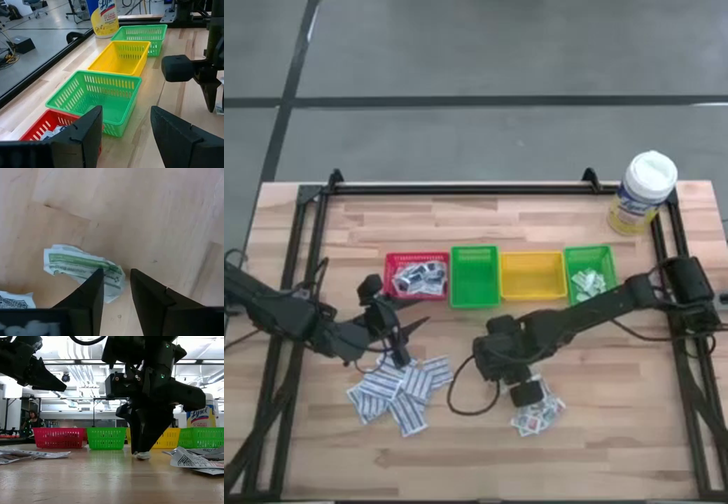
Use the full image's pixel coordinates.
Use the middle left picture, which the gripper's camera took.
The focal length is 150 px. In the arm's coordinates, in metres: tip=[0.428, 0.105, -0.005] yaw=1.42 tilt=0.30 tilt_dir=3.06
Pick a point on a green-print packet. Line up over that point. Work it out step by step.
Green-print packet: at (81, 267)
Where the gripper would land: (120, 276)
Error right in the picture ~ -0.028 m
Error up in the picture ~ 0.007 m
Picture right, in the arm's axes = (cos(yaw), sin(yaw)) = (cos(1.42), sin(1.42)) = (0.150, 0.989)
Picture up, in the arm's axes = (-sin(yaw), cos(yaw)) = (-0.989, 0.150)
Move = error right * picture right + error up * picture up = -0.028 * (0.150, 0.989) + 0.007 * (-0.989, 0.150) = (-0.011, -0.027) m
Goal = tip + move = (0.428, 0.105) + (-0.011, -0.027) = (0.417, 0.078) m
Length of the move = sqrt((-0.011)**2 + (-0.027)**2) = 0.029 m
Lined up to begin with (within 0.02 m)? 0.029 >= 0.02, so no
